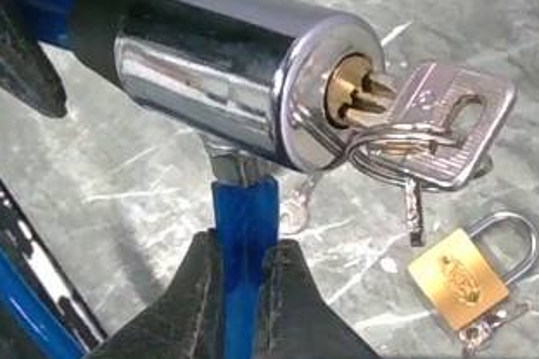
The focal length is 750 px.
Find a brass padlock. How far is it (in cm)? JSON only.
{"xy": [463, 287], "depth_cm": 33.6}
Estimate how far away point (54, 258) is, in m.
0.39
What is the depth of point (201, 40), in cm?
11.9
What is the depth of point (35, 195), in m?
0.40
